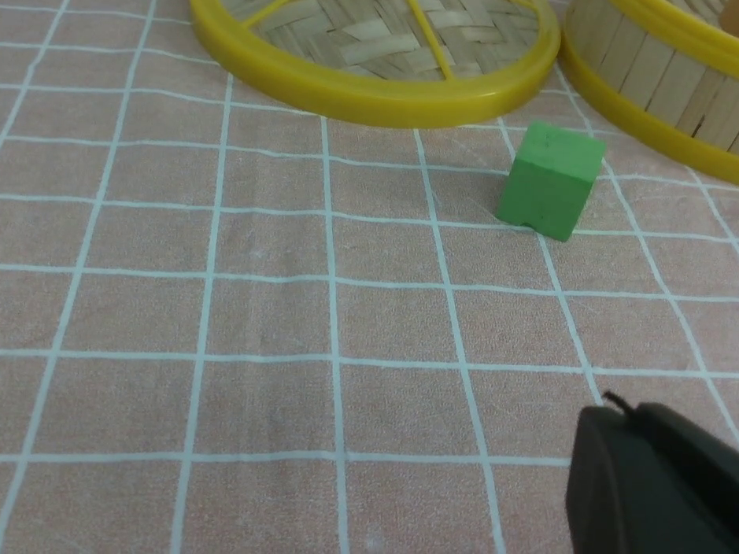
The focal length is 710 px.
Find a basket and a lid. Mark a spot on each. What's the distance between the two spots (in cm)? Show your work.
Basket: at (704, 106), depth ≈ 35.5 cm
Lid: at (382, 97), depth ≈ 35.4 cm
Difference in the image plane ≈ 16.0 cm
Depth difference = 35.5 − 35.4 = 0.1 cm
Total distance = √(difference in the image plane² + depth difference²) = √(16.0² + 0.1²) = 16.0 cm
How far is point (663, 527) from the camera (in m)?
0.084
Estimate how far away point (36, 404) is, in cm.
22.9
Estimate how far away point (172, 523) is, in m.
0.208
